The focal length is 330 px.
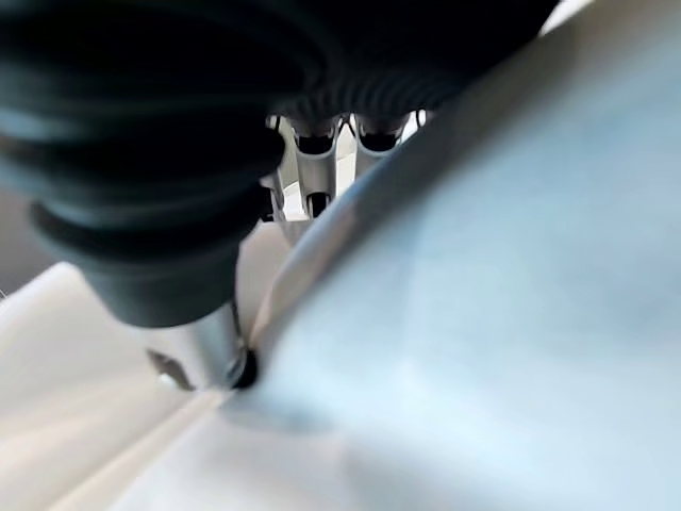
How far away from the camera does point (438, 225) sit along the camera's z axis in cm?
7.2

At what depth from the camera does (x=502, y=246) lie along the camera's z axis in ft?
0.215

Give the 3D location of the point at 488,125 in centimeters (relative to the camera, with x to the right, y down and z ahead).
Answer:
(3.3, -2.9, 6.8)

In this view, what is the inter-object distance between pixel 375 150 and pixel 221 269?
0.268 feet

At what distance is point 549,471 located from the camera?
60 millimetres

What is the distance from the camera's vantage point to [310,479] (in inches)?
3.37

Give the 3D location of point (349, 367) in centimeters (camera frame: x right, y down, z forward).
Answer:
(0.6, 2.4, 8.5)

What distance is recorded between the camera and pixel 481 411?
0.220ft

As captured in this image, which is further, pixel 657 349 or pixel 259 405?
pixel 259 405

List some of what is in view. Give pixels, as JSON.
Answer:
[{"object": "duvet", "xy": [479, 319]}]

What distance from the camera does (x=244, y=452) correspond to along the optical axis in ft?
0.348

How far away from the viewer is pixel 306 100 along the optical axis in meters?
0.071

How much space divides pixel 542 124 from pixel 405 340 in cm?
5.0

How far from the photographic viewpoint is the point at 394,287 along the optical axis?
0.255 ft

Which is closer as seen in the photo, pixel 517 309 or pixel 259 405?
pixel 517 309

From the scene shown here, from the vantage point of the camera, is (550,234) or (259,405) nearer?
(550,234)

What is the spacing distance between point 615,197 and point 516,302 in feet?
0.076

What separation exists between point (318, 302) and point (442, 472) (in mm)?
47
